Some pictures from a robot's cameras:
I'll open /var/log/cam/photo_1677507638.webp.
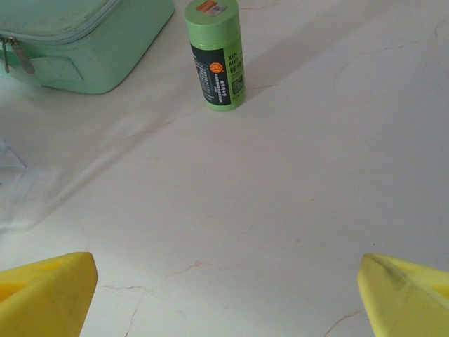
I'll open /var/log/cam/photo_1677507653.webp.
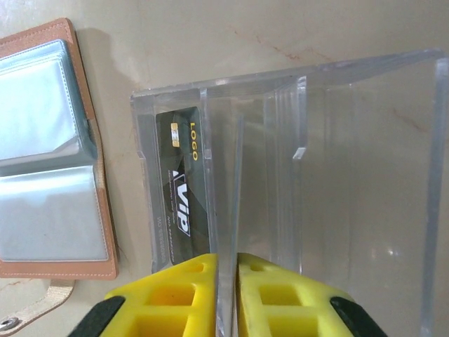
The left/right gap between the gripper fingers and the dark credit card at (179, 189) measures 22 millimetres left.
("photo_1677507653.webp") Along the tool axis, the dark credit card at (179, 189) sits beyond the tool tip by 38 millimetres.
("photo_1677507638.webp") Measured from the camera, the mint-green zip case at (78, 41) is 301 millimetres away.
